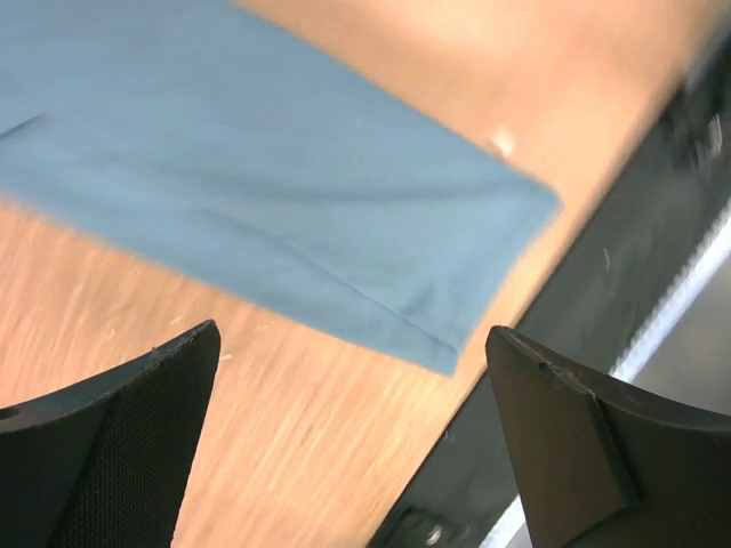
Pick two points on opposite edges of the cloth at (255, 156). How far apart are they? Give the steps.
True span ≈ 20.8 cm
Edges: (202, 279), (304, 43)
Span in the image = sqrt((304 - 202)^2 + (279 - 43)^2) = 257 px
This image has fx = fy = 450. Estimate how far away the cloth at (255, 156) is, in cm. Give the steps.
Distance = focal length * true span / span in the image = 450 * 20.8 / 257 = 36.4 cm
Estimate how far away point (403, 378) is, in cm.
41.5
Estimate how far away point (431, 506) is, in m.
0.446
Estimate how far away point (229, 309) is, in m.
0.390
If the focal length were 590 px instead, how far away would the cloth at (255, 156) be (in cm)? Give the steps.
Distance = focal length * true span / span in the image = 590 * 20.8 / 257 = 47.8 cm
